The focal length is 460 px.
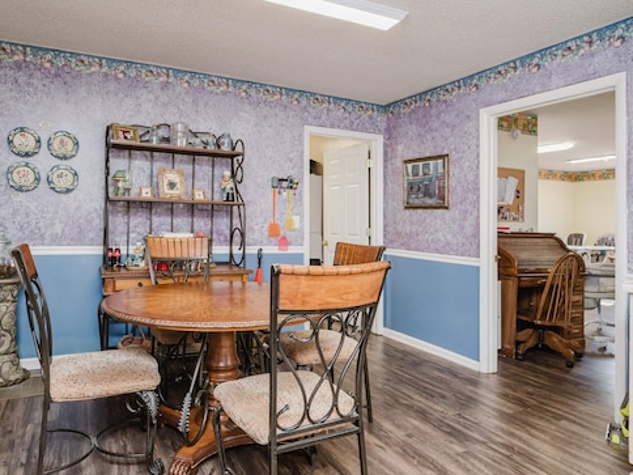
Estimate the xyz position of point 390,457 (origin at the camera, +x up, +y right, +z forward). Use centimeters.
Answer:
(-108, 36, 229)

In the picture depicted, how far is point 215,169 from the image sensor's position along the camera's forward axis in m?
4.05

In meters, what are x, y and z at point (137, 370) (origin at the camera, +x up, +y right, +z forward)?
(-0.60, -0.80, 1.99)

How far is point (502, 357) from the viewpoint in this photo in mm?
4220

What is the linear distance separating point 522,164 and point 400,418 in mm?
3755

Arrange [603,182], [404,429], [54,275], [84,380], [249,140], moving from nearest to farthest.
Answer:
[84,380] < [404,429] < [54,275] < [249,140] < [603,182]

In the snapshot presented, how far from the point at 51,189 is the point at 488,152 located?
3486 millimetres

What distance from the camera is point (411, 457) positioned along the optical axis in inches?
90.5

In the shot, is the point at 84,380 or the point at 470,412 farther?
the point at 470,412

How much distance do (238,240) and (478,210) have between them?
6.80ft

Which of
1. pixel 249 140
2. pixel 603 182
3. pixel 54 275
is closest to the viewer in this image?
pixel 54 275

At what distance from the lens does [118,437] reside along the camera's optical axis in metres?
2.35

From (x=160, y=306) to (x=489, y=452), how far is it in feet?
5.88

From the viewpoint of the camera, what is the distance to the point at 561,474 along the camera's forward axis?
7.28ft

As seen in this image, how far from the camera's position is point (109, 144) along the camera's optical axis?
3355 millimetres

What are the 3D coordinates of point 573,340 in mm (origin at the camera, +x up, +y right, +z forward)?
(-911, 2248, 4262)

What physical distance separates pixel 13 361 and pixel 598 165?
11.0 meters

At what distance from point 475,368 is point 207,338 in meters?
2.54

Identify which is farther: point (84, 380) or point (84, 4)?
point (84, 4)

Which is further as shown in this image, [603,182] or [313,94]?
[603,182]

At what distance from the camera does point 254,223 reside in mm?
4254

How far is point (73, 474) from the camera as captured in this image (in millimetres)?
1973

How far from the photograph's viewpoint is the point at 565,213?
11217 millimetres
